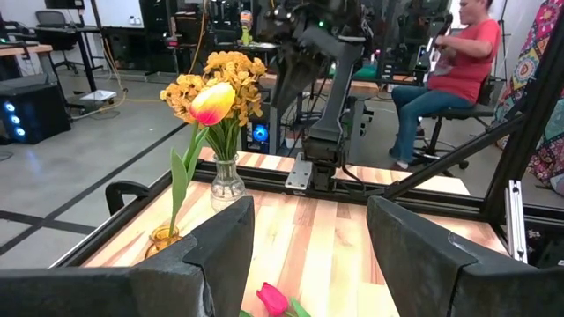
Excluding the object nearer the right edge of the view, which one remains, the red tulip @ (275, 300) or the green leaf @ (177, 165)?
the green leaf
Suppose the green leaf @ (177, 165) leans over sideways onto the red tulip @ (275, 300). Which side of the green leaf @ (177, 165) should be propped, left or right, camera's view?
right
